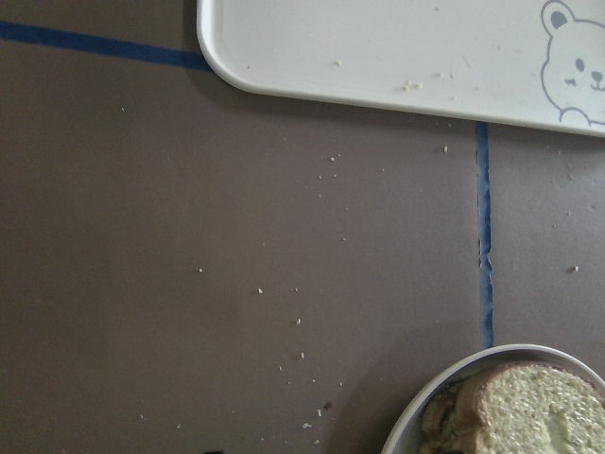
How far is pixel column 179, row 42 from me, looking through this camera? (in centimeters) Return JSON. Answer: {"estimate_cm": 24.9}
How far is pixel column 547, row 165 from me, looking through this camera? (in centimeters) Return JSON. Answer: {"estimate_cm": 32.1}
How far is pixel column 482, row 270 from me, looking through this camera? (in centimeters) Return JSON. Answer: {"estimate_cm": 29.4}
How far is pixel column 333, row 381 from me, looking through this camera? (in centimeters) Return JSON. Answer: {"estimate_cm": 25.4}
